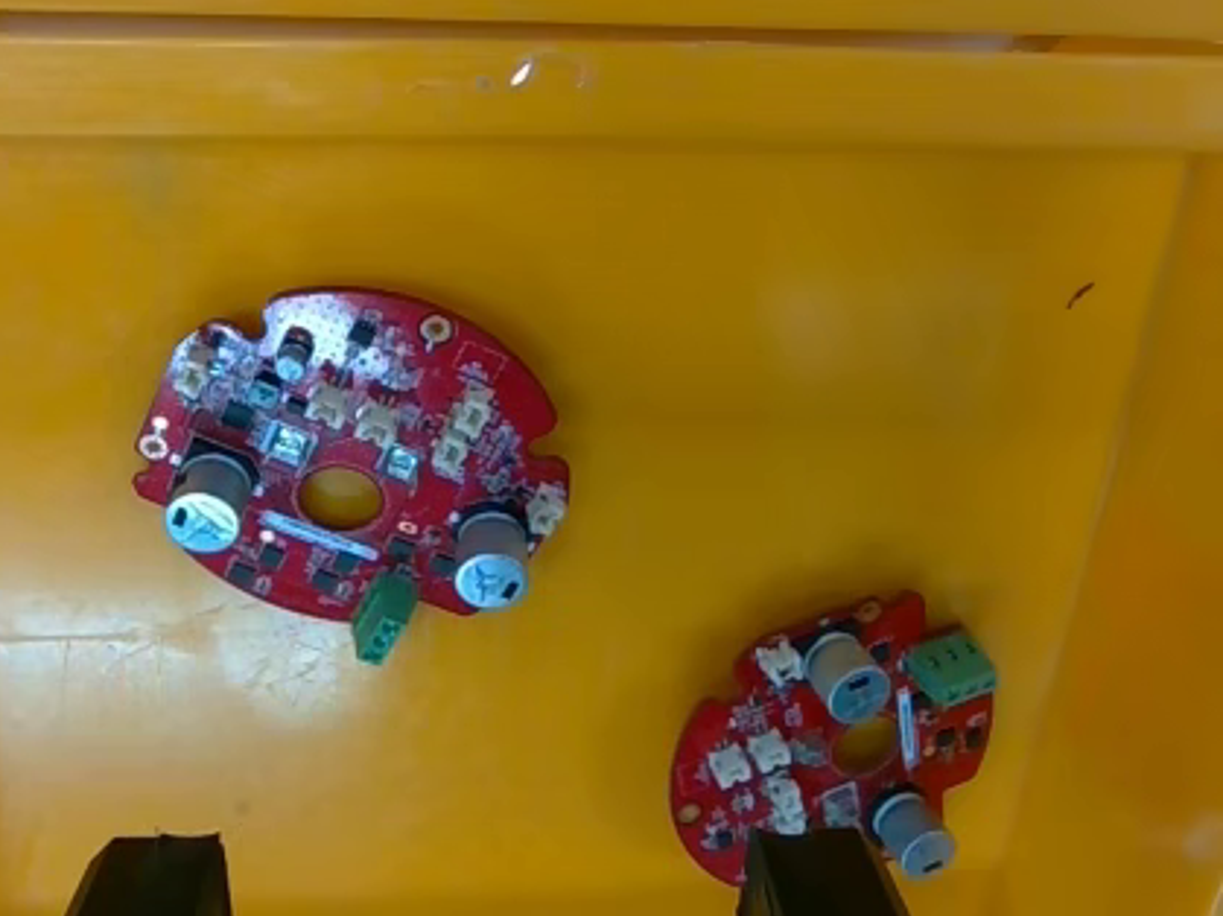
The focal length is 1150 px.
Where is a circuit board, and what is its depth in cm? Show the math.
Pixel: (932, 716)
Opposite edges: (671, 787), (992, 680)
Size in pixels = sqrt((992 - 671)^2 + (787 - 680)^2) = 338 px
Physical size: about 8.4 cm
Depth = focal length * physical size / size in pixels = 1150 * 8.4 / 338 = 28.6 cm
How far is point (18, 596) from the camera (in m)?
0.269
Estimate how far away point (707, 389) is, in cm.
26.1
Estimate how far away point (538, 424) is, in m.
0.251
